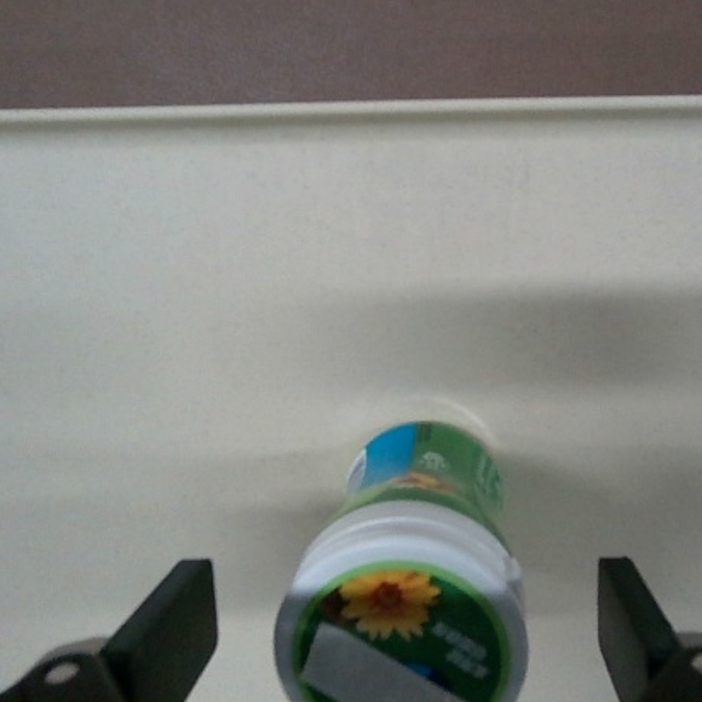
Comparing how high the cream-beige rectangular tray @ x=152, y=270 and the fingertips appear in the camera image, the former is higher.
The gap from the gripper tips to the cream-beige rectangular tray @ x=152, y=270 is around 12.5 centimetres.
